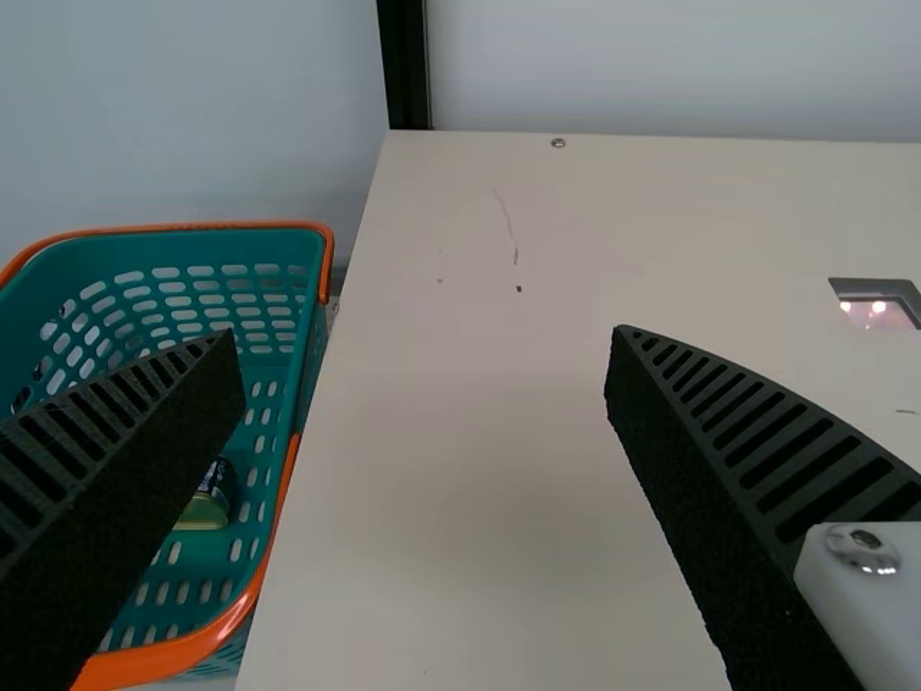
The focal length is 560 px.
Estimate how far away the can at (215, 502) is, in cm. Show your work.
True size ≈ 6.1 cm
Endpoints: (199, 530), (233, 471)
Apparent size = √((233 − 199)² + (530 − 471)²) = 68 px
Depth = focal length × true size ÷ apparent size = 560 × 6.1 ÷ 68 = 50.2 cm
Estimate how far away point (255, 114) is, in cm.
59.5
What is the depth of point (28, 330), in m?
0.461
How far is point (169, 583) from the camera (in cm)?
48.8
